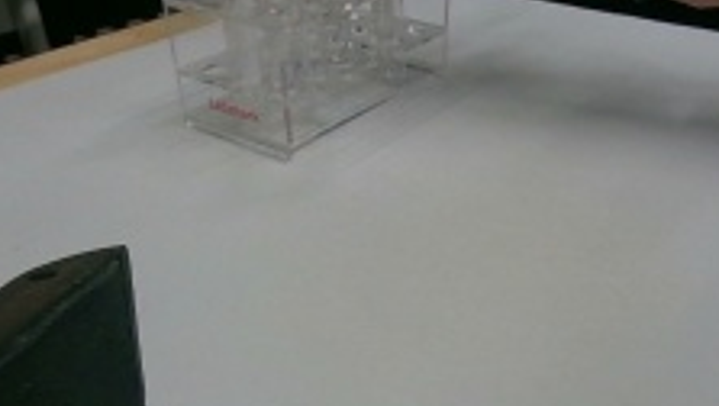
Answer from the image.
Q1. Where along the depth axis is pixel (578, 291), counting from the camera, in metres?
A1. 0.270 metres

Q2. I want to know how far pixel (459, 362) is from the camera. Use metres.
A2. 0.239 metres

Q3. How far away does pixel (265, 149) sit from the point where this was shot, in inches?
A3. 15.0 inches

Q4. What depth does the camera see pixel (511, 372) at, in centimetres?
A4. 23.4 centimetres

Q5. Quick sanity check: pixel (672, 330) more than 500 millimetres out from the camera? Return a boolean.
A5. false

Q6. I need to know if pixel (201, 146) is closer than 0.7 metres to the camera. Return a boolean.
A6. true

